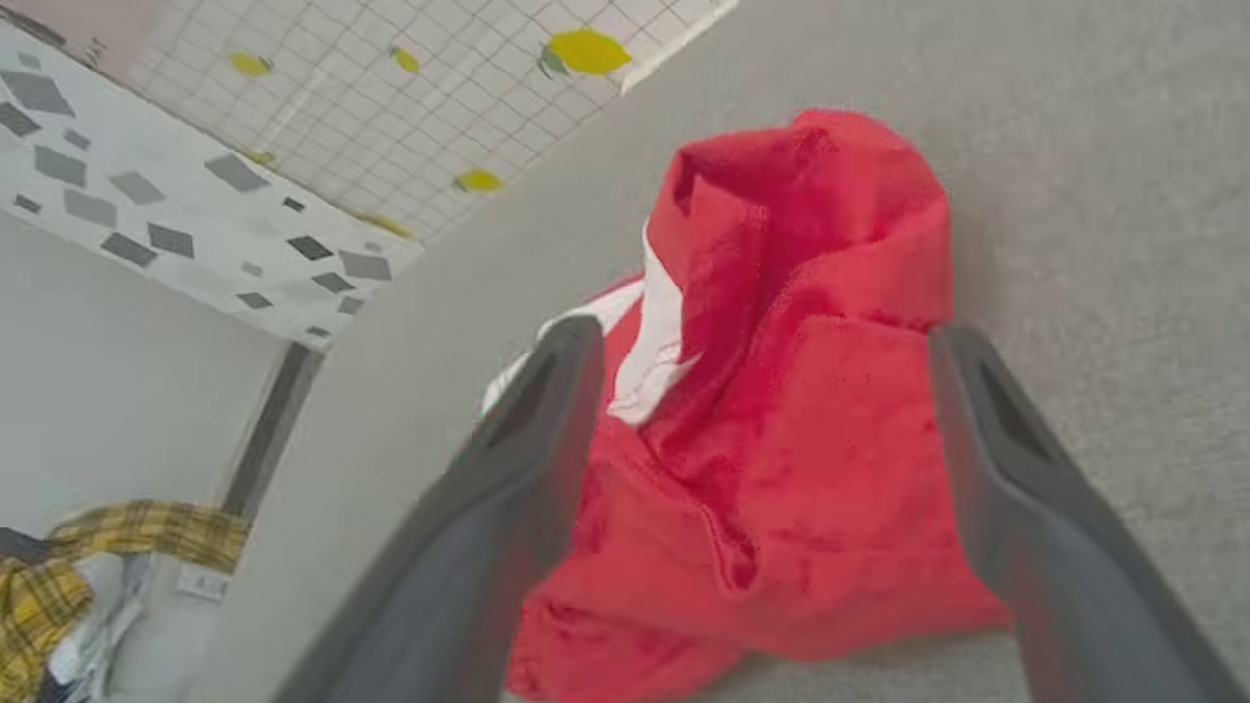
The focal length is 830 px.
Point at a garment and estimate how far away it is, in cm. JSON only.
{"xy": [765, 521], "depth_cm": 17.9}
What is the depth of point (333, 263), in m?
1.488
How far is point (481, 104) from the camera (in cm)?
115.9
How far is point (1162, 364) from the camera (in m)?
0.183
